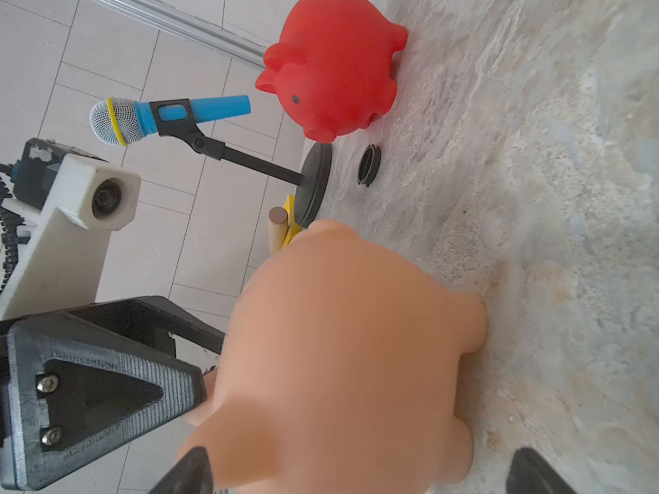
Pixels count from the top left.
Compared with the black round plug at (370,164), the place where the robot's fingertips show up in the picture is lower.
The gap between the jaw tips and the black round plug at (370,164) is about 11.3 in.
